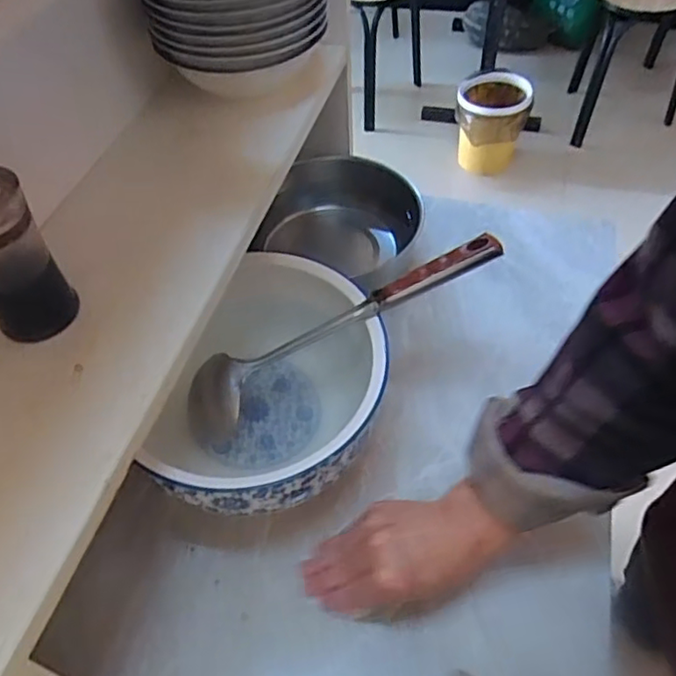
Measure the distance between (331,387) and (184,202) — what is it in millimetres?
229

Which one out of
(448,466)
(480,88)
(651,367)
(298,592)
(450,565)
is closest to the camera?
(651,367)

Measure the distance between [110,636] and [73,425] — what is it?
8.87 inches

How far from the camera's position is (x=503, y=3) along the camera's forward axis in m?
2.42

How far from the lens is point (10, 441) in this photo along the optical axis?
1.288 ft

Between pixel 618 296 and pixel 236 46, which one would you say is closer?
pixel 618 296

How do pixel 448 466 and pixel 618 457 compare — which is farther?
pixel 448 466

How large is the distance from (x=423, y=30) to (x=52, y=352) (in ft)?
8.36

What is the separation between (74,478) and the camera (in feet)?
1.26

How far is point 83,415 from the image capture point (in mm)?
413

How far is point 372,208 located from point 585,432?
0.46m

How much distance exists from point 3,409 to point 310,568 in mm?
288

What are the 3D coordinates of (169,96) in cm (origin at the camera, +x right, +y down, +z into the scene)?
(-18.0, -25.7, 65.2)

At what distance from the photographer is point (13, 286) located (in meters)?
0.42

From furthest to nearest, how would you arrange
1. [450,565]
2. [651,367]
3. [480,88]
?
[480,88], [450,565], [651,367]

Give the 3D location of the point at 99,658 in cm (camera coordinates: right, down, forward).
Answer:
(-19.8, 26.7, 50.5)

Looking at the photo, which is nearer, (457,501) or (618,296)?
(618,296)

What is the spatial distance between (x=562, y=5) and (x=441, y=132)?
2.100 ft

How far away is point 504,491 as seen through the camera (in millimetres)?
466

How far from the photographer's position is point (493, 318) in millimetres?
723

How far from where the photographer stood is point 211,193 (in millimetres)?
570

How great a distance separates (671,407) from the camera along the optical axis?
420mm

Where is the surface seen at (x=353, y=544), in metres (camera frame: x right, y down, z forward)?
(0.012, 0.169, 0.507)
